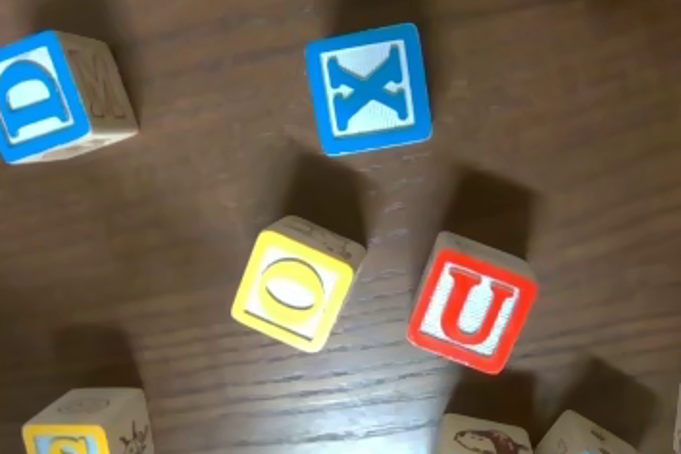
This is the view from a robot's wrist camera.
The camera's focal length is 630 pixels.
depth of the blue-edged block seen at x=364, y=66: 16.3 cm
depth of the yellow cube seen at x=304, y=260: 17.9 cm
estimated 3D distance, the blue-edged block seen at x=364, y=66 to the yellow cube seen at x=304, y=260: 5.5 cm
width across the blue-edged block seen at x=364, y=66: 3.1 cm
